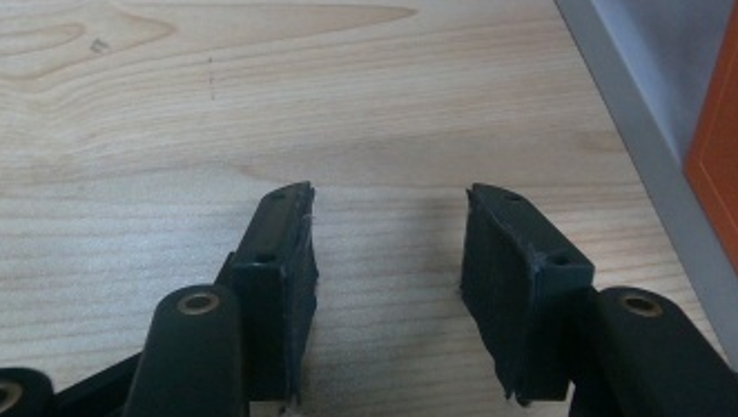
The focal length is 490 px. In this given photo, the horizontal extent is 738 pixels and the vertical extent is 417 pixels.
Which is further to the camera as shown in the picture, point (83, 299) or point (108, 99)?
point (108, 99)

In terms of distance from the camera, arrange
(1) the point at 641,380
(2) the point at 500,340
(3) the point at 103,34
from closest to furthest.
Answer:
(1) the point at 641,380
(2) the point at 500,340
(3) the point at 103,34

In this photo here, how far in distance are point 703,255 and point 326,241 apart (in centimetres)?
8.7

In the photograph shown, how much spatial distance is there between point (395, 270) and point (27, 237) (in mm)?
84

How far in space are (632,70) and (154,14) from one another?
0.14m

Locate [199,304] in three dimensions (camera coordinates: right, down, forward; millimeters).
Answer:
(-25, 14, 70)

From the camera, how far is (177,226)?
11.1 cm

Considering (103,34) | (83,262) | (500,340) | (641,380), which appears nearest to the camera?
(641,380)

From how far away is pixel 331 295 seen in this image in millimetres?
107

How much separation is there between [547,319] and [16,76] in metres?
0.14

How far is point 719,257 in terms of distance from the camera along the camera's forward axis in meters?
0.11

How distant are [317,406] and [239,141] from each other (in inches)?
2.63

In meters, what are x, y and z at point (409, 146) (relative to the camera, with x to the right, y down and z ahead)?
(0.010, -0.016, 0.127)

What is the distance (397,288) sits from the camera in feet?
0.36

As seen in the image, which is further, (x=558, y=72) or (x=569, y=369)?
(x=558, y=72)

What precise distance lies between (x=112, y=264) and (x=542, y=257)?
89mm

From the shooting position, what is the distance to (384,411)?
0.10 m

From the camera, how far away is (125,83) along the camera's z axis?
0.418 ft

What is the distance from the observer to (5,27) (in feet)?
0.43

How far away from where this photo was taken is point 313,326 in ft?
0.34

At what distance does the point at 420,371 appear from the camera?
0.335ft

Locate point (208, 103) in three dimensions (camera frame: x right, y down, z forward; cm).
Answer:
(-4.3, -2.8, 12.7)

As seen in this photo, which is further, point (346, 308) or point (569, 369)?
point (346, 308)
